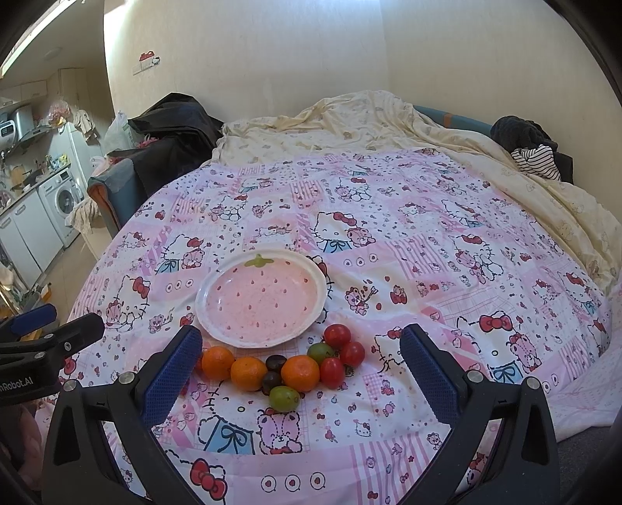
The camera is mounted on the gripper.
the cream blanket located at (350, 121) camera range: 1.242 m
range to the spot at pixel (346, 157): 0.857 m
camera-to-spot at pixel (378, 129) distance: 1.159 m
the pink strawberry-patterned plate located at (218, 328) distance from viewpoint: 0.312 m
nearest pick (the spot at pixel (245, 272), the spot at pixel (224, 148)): the spot at pixel (245, 272)
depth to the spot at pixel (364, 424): 0.193 m
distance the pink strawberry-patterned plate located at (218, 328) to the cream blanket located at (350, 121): 1.370 m
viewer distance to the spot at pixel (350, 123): 1.233 m
